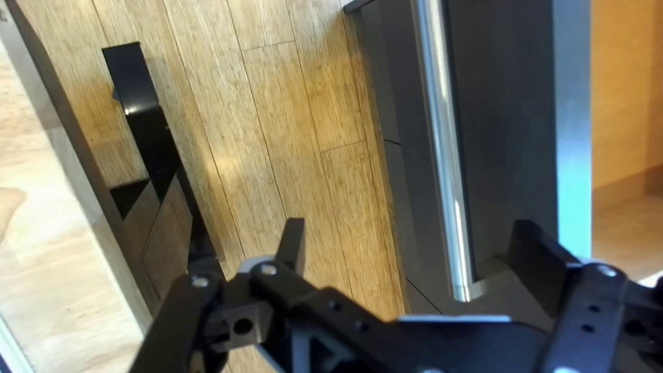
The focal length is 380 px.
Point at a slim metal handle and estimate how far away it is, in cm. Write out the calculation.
Pixel: (457, 245)
Opposite edges: (432, 152), (458, 148)
Apparent span = sqrt((458 - 432)**2 + (152 - 148)**2) = 26 px
Actual span ~ 1.4 cm
Distance = focal length * actual span / apparent span = 380 * 1.4 / 26 = 20.5 cm
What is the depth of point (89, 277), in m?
0.245
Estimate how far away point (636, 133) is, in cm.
33.4
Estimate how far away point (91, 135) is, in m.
0.862
